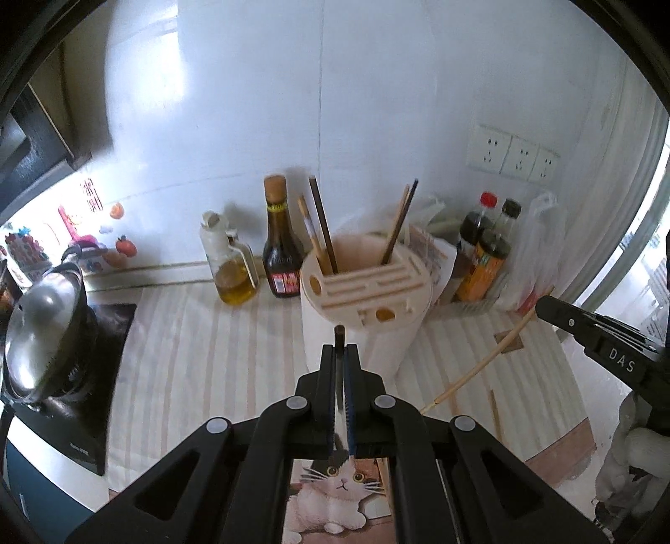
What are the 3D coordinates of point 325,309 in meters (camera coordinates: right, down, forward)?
(-0.012, 0.022, 0.251)

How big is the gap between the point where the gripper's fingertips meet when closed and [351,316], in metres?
0.12

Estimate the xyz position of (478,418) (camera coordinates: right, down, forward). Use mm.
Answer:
(249, 233, 363)

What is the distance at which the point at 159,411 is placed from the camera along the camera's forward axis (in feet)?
1.10

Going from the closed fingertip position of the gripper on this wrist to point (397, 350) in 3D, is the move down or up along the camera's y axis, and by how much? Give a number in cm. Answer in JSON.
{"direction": "down", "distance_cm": 3.7}

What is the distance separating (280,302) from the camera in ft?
1.66

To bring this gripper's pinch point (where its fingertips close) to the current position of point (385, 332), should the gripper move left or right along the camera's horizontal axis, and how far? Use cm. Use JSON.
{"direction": "right", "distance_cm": 4.5}

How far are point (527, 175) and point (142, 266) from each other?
903 millimetres

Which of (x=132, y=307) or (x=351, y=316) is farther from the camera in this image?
(x=132, y=307)

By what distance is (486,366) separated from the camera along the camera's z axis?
1.410ft

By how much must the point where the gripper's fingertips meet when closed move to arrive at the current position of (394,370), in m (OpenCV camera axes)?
(0.085, 0.090, 0.237)

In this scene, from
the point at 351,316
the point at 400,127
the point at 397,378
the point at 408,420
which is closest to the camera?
the point at 408,420

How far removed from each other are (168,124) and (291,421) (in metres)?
0.43

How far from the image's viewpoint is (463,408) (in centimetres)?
37.7

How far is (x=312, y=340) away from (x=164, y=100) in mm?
416

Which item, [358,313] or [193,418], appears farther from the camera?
[193,418]

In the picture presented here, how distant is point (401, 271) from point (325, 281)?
8.9cm

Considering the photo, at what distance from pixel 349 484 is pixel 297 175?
1.616ft

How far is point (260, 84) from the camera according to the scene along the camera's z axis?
26.2 centimetres

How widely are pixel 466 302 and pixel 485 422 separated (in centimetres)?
24.6

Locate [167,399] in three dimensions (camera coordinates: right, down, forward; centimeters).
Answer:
(-30.4, 20.1, 35.3)

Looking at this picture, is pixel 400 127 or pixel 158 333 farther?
pixel 158 333

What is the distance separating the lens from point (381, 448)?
0.211ft

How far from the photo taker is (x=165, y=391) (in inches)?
14.26

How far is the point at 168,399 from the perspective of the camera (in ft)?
1.16

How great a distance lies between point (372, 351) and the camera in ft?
0.86

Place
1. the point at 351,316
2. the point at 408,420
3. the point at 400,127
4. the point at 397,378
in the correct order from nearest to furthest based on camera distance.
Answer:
1. the point at 408,420
2. the point at 351,316
3. the point at 400,127
4. the point at 397,378
